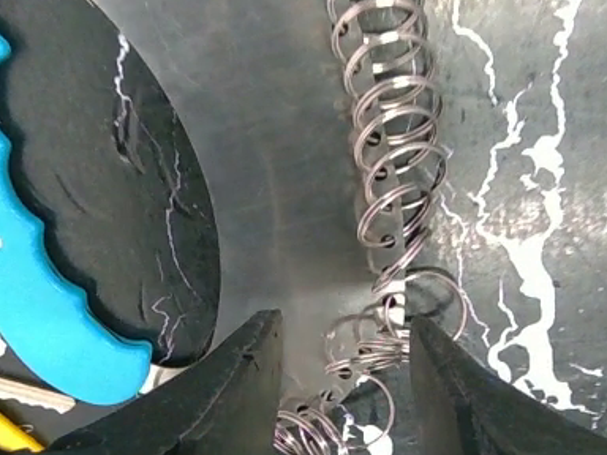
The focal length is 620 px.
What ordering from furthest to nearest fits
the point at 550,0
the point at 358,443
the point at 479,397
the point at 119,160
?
the point at 358,443, the point at 119,160, the point at 550,0, the point at 479,397

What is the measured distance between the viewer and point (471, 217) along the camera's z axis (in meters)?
0.170

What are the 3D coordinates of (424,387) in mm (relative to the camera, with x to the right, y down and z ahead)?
(23, 30, 115)

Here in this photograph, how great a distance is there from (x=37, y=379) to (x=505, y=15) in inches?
6.73

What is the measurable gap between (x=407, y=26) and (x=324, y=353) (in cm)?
9.4

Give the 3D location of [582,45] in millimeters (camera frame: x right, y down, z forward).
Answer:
(70, -46, 152)

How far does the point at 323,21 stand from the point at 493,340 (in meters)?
0.104

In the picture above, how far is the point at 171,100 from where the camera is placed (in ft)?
0.527

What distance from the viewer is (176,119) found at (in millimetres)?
165

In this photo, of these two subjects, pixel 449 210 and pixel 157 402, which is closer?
pixel 157 402

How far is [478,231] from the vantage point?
0.171 meters

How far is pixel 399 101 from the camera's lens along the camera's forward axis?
15.7cm

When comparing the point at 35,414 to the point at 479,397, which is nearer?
the point at 479,397

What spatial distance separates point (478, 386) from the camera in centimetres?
9.4

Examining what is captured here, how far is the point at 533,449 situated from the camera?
2.66 inches

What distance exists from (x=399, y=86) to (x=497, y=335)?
81 mm

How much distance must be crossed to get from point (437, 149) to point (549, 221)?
1.54 inches

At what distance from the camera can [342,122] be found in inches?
6.30

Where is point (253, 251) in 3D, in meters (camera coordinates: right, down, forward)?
(-0.014, 0.007, 0.174)

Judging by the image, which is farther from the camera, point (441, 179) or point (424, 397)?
point (441, 179)

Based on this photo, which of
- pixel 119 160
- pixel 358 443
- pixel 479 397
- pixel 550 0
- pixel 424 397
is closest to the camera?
pixel 479 397

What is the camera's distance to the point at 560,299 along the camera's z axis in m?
0.177

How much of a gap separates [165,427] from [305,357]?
107 mm
